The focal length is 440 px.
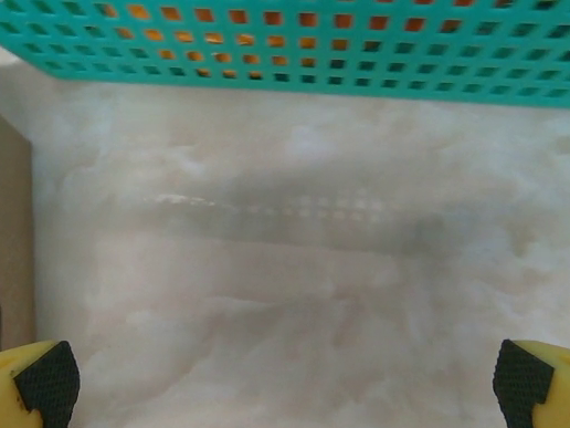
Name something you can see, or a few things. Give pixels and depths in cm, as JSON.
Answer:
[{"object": "teal basket", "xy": [285, 18], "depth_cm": 12.9}]

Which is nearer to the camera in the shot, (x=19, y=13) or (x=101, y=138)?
(x=19, y=13)

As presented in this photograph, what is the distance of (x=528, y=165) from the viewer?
17.6cm

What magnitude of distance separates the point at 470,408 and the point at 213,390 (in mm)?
86

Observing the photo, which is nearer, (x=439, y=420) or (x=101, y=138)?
(x=439, y=420)

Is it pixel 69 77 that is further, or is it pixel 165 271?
pixel 69 77

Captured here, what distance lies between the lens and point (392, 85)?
172 millimetres

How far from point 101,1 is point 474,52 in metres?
0.120

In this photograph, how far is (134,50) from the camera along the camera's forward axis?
0.162 m

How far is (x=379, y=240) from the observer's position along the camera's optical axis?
0.546ft

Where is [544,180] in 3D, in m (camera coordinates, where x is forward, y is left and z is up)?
(0.173, -0.104, 0.013)

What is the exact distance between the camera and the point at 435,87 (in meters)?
0.171

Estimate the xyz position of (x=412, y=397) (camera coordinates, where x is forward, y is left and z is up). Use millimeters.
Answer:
(146, -43, -61)

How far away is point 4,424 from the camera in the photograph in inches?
2.85

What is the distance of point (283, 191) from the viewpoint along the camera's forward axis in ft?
0.575

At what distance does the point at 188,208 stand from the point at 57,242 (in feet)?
0.173

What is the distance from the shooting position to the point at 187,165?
181 mm

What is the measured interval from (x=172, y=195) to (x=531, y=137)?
5.96 inches
